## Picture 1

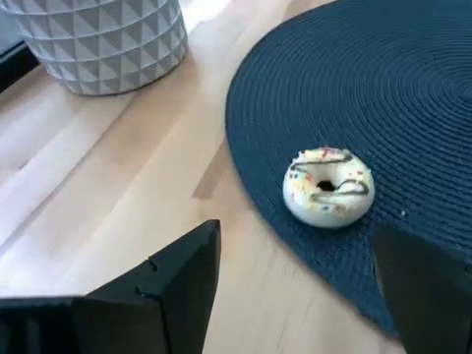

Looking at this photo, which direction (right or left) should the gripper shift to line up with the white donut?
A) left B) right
B

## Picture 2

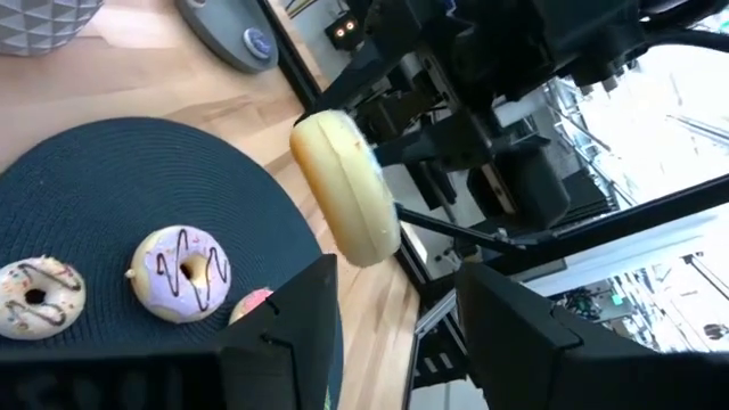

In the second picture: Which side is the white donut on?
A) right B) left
B

